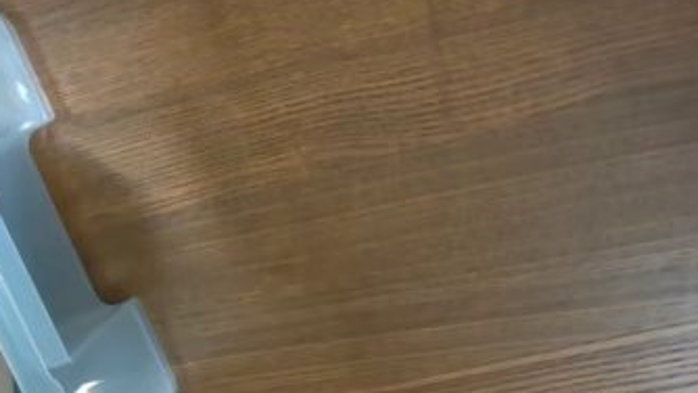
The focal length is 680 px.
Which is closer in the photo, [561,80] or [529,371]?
[561,80]

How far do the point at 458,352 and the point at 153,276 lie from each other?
0.163 meters

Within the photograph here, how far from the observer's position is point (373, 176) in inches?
13.39

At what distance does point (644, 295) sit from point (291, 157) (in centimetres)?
18.6

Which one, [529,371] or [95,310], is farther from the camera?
[529,371]

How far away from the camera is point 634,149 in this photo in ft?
1.110

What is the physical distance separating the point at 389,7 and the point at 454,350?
175 millimetres

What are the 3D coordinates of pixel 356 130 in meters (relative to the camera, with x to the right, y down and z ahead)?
(0.003, -0.032, 0.336)

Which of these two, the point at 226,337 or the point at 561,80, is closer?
the point at 561,80

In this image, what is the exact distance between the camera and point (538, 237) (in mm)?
347

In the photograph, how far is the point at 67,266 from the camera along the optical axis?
0.331 m

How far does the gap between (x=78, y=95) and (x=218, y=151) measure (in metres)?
0.078

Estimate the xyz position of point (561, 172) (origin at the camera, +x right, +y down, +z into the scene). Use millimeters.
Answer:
(100, -12, 340)

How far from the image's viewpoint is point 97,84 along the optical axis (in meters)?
0.330

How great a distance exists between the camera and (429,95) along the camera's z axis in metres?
0.333

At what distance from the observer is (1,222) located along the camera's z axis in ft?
0.766

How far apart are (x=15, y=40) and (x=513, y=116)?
248mm

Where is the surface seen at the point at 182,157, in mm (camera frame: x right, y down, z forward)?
(-85, -20, 338)

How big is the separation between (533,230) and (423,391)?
0.101m

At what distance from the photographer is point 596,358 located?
360 millimetres

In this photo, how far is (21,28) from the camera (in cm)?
32.3
